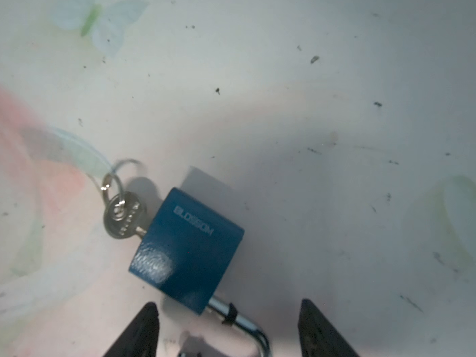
How far should the fingers shift up or down, in the wrist frame, to be in line with the silver key seen at (126, 217)?
Answer: 1.1 in up in the wrist view.
Is the smaller blue padlock seen at (191, 238) to the gripper's left or to its right?
Answer: Going by the photo, left.
Which way should I jog the tool to line it up with the silver key seen at (126, 217), left or right?
Answer: Hmm, left.
Along the direction of approach, how far does the smaller blue padlock seen at (191, 238) lie ahead of the tips?
Answer: Approx. 0.3 in.
Given the gripper's current pointing direction, how far ahead of the fingertips is the silver key seen at (126, 217)?
Answer: About 1.0 in.
